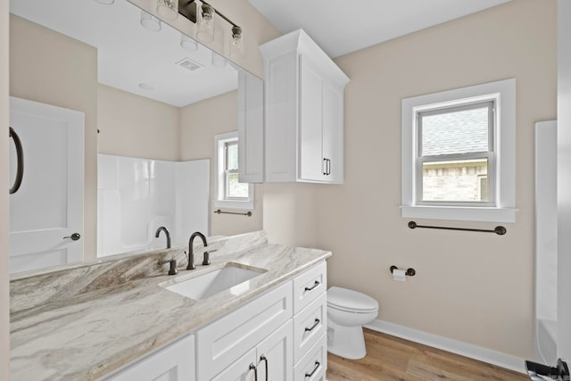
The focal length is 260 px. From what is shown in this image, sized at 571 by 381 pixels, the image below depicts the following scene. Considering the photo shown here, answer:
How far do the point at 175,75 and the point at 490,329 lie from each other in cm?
273

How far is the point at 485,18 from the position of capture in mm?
1914

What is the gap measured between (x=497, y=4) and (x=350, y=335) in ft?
8.90

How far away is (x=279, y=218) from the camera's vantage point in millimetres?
2164

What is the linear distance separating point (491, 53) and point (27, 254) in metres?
2.89

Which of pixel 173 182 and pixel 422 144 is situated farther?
pixel 422 144

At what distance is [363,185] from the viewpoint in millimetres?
2410

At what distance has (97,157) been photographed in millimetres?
1032

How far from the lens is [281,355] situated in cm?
126

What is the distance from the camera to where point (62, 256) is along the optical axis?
97 cm

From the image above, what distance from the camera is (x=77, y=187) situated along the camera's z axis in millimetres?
977

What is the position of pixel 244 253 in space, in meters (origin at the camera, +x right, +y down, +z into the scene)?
(-0.28, 0.42, 1.71)

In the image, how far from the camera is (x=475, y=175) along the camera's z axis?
2.00 metres

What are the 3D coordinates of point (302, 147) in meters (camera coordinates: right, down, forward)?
(0.12, -0.30, 1.81)

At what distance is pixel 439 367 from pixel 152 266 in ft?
6.80

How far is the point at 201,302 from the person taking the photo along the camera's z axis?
971 millimetres

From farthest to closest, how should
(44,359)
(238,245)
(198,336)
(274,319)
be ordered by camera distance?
(238,245) > (274,319) > (198,336) > (44,359)

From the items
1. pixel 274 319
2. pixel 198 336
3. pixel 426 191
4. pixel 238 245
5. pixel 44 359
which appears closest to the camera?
pixel 44 359

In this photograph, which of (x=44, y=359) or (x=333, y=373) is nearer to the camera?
(x=44, y=359)

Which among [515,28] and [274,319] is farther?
[515,28]

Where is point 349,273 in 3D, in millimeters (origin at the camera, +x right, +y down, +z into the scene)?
(622, 809, 2494)

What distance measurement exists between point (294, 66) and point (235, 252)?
1.36 metres

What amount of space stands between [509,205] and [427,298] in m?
0.94
